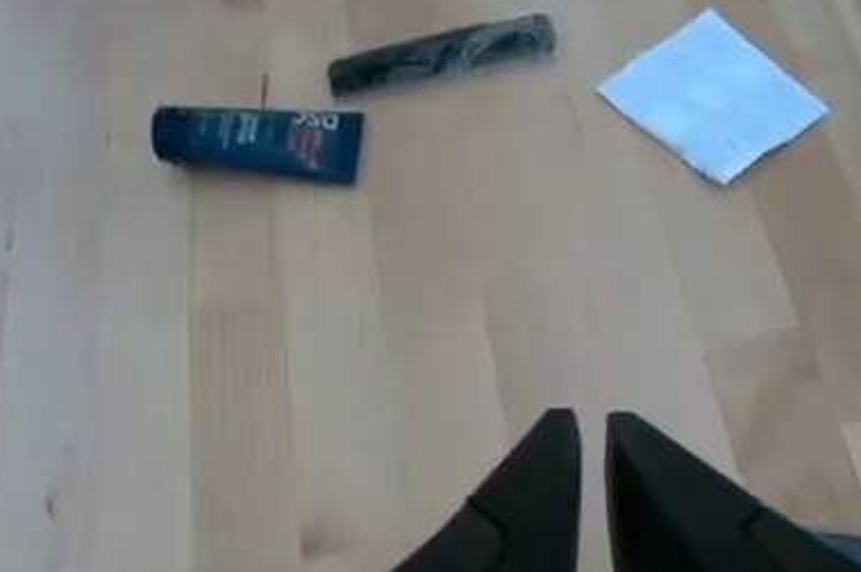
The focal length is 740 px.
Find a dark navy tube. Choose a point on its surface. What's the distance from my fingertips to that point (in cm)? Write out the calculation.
Where the fingertips would meet: at (598, 446), depth ≈ 10.9 cm
Dark navy tube: at (266, 141), depth ≈ 37.3 cm
Forward = object depth − fingertip depth = 37.3 − 10.9 = 26.4 cm
Right of the fingertips ≈ -14.2 cm
Down from the fingertips ≈ -10.9 cm
Straight-line distance = √(forward² + right² + down²) = √(26.4² + (-14.2)² + (-10.9)²) = 31.9 cm
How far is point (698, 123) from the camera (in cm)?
38.1
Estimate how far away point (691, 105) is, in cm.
38.5
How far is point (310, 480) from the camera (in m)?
0.321
